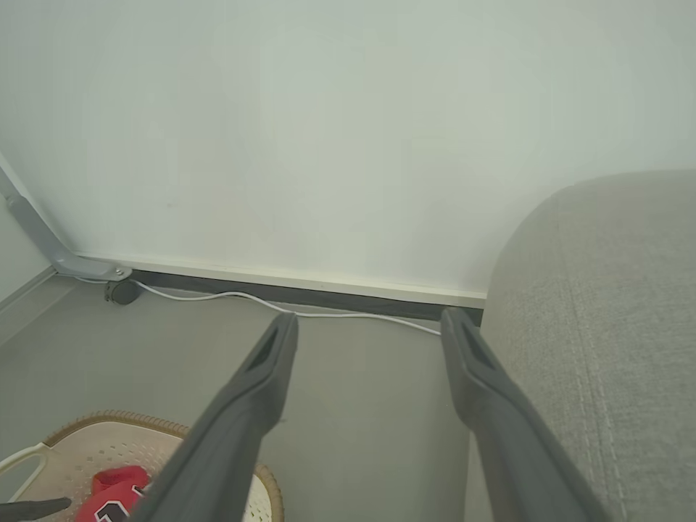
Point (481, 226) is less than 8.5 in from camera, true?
No.
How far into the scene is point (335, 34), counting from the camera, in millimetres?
Approximately 427 mm.
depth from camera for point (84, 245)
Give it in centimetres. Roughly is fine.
Approximately 86 cm.
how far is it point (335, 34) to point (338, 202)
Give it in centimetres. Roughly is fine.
Approximately 22 cm.
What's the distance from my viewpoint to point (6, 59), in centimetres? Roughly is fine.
Approximately 59 cm.
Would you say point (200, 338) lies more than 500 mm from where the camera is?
Yes.
